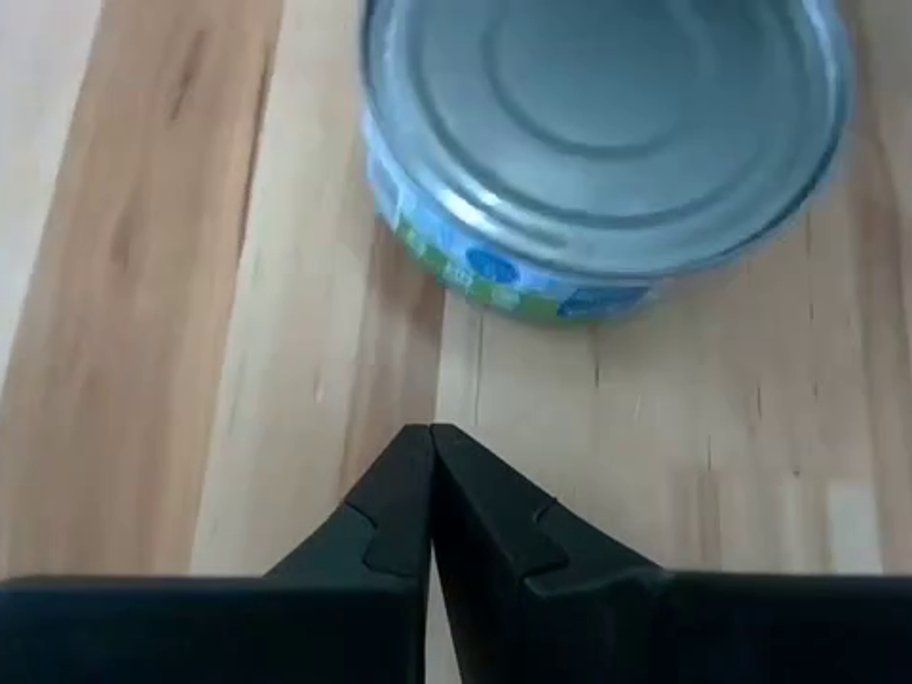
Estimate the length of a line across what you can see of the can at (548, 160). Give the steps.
Actual span ≈ 7.4 cm
Opposite edges: (369, 160), (833, 160)
Span in pixels = 833 - 369 = 464 px
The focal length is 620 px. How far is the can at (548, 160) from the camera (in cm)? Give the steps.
Distance = focal length * actual span / span in pixels = 620 * 7.4 / 464 = 9.9 cm
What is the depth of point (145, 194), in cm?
13.5
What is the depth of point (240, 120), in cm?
14.0
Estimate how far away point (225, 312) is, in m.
0.129
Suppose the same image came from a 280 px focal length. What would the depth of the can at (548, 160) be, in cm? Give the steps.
Distance = focal length * actual span / span in pixels = 280 * 7.4 / 464 = 4.5 cm
